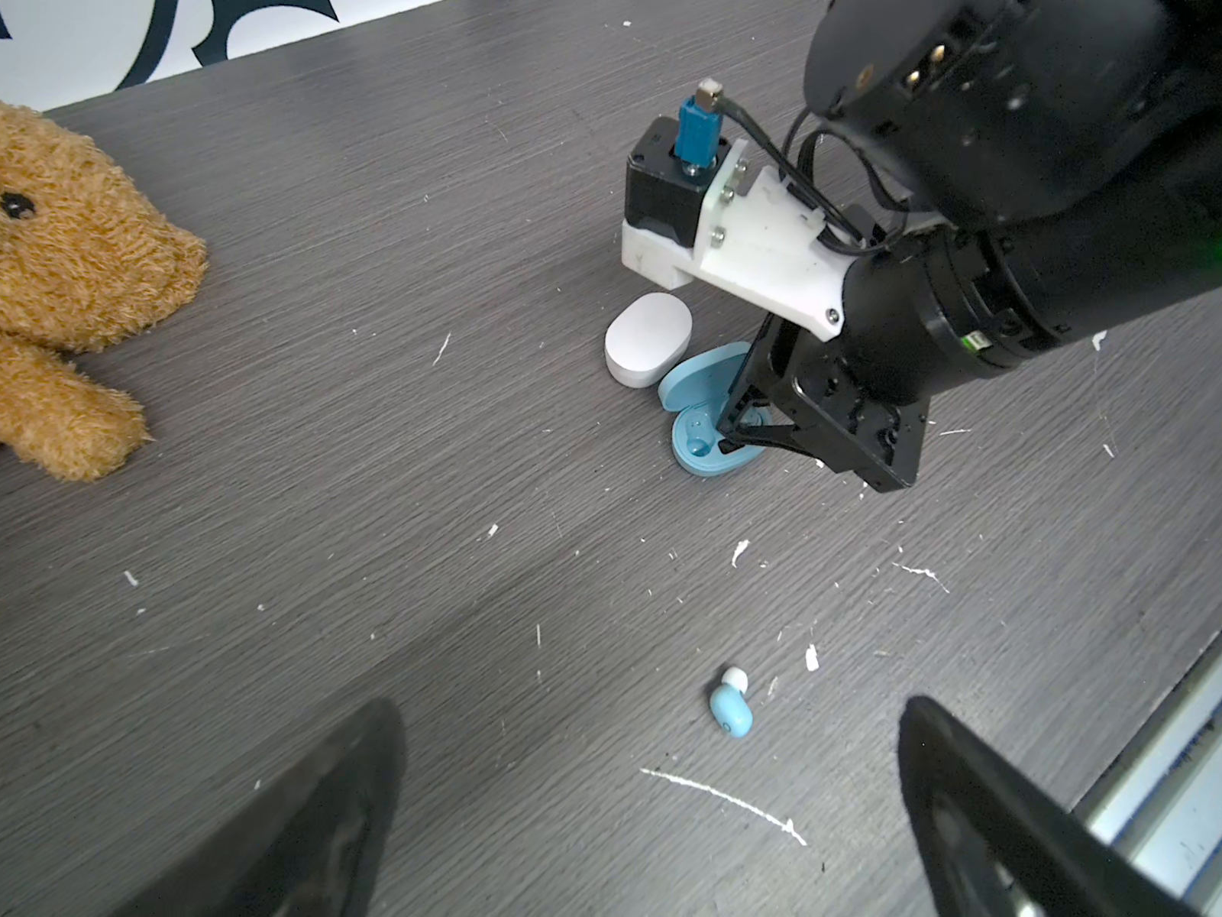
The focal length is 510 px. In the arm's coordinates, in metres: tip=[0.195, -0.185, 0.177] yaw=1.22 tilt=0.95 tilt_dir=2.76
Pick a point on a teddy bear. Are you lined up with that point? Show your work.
Teddy bear: at (43, 262)
Spot straight below the gripper: (623, 729)
Error right in the picture ≈ -0.293 m
Error up in the picture ≈ 0.195 m
Picture right, in the arm's axes = (cos(yaw), sin(yaw)) = (cos(1.22), sin(1.22)) = (0.344, 0.939)
Picture up, in the arm's axes = (-sin(yaw), cos(yaw)) = (-0.939, 0.344)
Move = error right × picture right + error up × picture up = -0.293 × (0.344, 0.939) + 0.195 × (-0.939, 0.344) = (-0.284, -0.208) m
Target = tip + move = (0.195, -0.185) + (-0.284, -0.208) = (-0.089, -0.393) m
Length of the move = √((-0.284)² + (-0.208)²) = 0.352 m
Lined up (within 0.02 m)? 0.352 ≥ 0.02, so no
